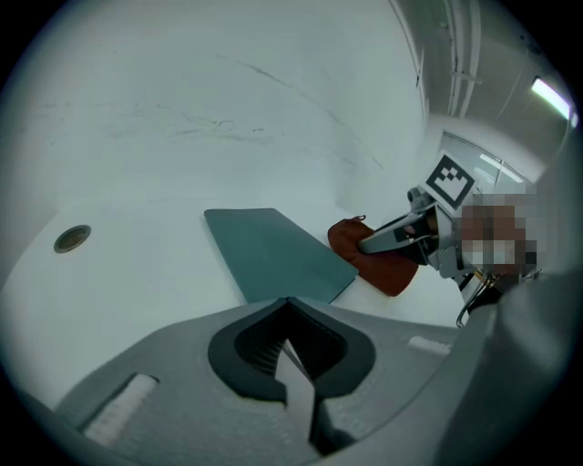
farther from camera (the point at x=363, y=255 vs the point at x=418, y=228): point at x=363, y=255
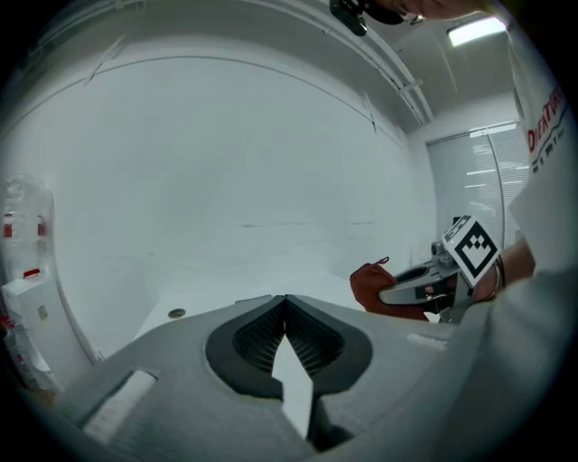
farther from camera (the point at x=295, y=211 vs the point at x=216, y=282): point at x=295, y=211
